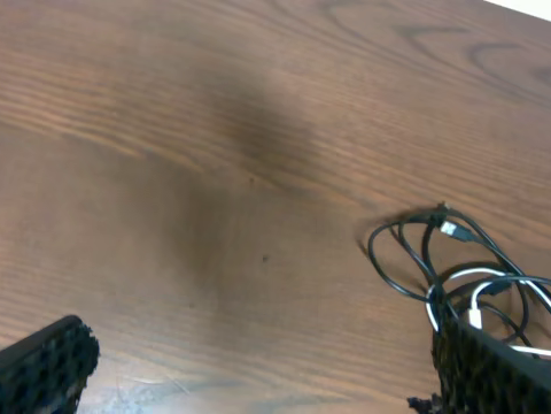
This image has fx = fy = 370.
Of the surface at 452,244 and the surface at 249,365, the camera is farther from the surface at 452,244.
From the viewpoint of this photo, the surface at 256,143 is 38 cm away.
The surface at 142,252 lies at roughly 33 cm from the camera.
